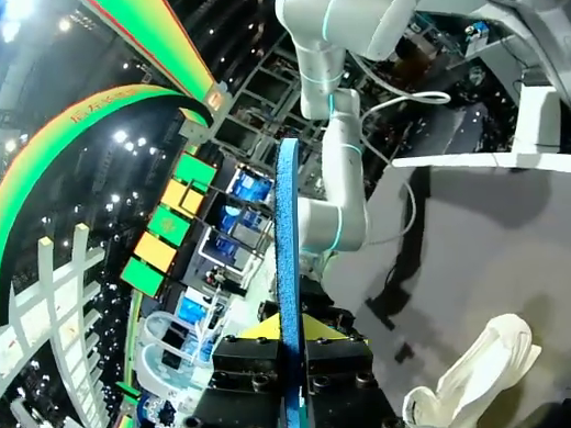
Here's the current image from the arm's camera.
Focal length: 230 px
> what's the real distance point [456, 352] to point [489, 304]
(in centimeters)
10 cm
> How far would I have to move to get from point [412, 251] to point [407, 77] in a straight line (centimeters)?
337 cm
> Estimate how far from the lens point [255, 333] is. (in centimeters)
9 cm
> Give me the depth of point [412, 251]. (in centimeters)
54 cm
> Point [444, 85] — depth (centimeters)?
191 cm
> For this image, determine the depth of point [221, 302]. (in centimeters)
575 cm
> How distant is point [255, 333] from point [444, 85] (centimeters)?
301 cm
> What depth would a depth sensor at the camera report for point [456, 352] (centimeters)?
27 cm
